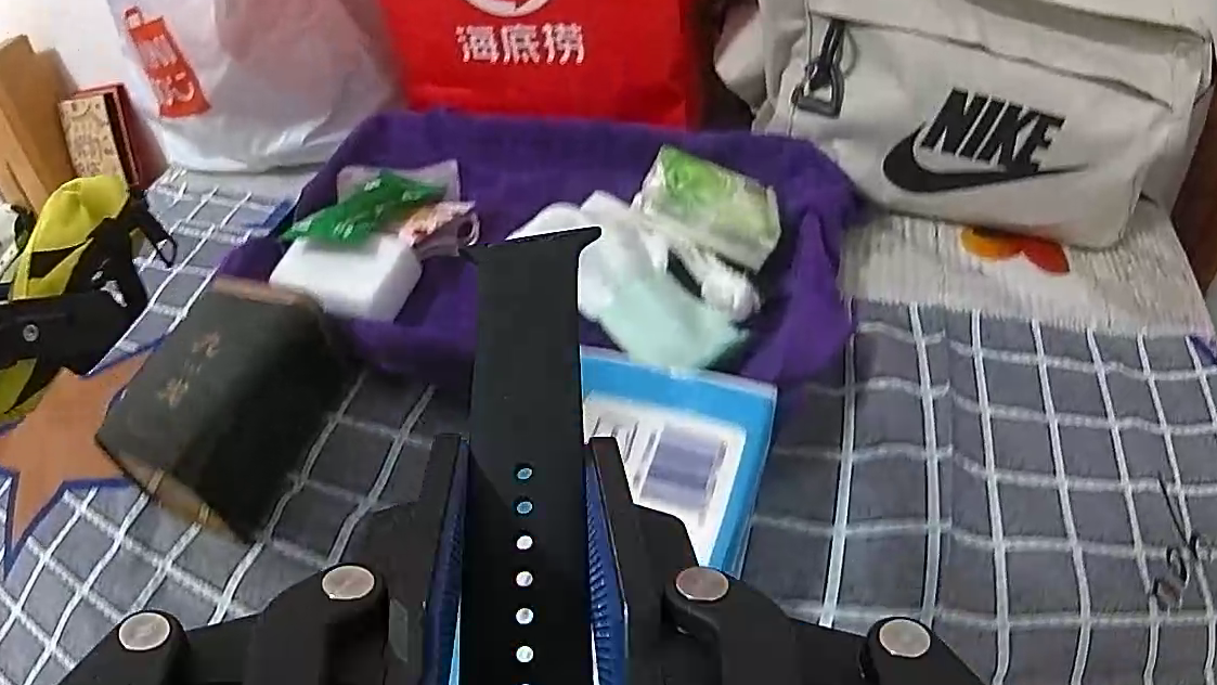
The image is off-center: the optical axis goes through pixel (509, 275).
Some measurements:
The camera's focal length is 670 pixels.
How is the green packet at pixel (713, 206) positioned relative to the camera? Give its x, y, z in mm, where the axes are x right, y down, z forward.
Answer:
(101, -43, 346)
